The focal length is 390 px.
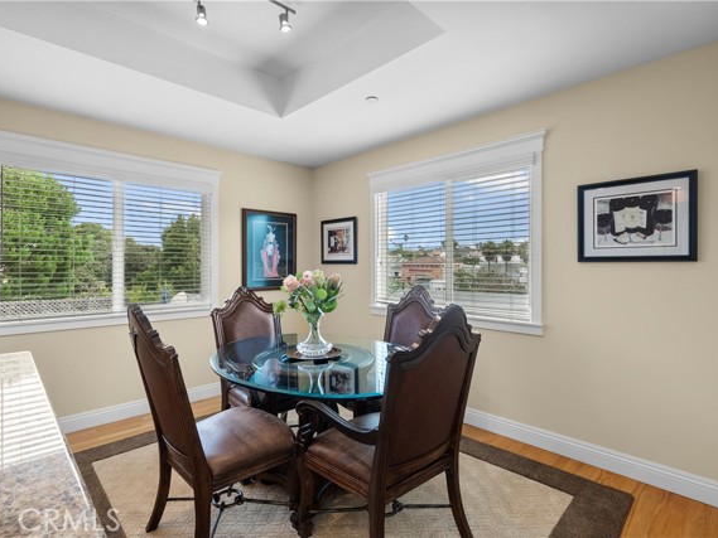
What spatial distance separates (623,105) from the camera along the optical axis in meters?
2.41

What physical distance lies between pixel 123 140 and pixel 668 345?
14.0 ft

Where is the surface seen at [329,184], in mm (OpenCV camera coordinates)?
(-339, -990, 4527)

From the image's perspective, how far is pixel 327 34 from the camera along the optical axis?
251 centimetres

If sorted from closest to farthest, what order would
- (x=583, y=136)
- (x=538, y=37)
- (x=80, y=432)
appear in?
1. (x=538, y=37)
2. (x=583, y=136)
3. (x=80, y=432)

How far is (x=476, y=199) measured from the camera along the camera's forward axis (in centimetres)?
319

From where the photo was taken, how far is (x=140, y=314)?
5.72 ft

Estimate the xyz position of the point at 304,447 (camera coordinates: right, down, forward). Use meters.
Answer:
(-0.26, 0.86, 1.87)

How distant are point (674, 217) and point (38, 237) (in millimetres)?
4288

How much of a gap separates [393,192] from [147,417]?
10.0 feet

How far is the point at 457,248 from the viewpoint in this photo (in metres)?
3.34

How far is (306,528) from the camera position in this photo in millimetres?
1879

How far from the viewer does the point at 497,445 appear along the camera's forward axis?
9.39ft

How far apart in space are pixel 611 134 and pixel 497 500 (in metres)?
2.34

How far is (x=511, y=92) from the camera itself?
2703mm

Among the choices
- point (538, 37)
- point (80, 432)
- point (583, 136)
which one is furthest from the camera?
point (80, 432)

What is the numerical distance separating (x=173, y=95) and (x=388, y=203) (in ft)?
6.88

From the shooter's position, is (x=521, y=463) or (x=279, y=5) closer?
(x=279, y=5)

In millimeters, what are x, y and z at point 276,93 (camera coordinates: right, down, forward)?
(-651, -1392, 3069)

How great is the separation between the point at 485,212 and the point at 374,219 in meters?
1.25

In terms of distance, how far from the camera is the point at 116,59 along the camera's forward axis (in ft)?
7.52

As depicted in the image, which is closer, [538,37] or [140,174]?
[538,37]
